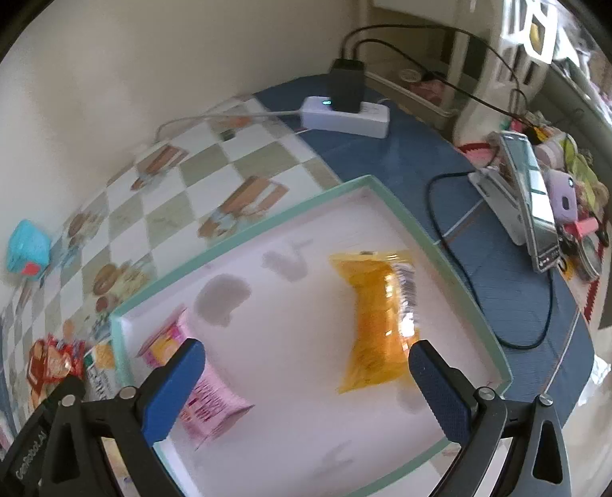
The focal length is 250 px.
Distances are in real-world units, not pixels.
### Give me the direct distance from pixel (208, 329) to pixel (211, 376). A rough figure will do. Say it as you would aloud.
Two inches

### distance camera pixel (208, 329)
A rough figure will do. Say it as you would aloud.
Eight inches

### What is the true 3D distance from pixel (224, 285) to pixel (376, 436)? A rough figure will do. Say it as you would aloud.
Seven inches

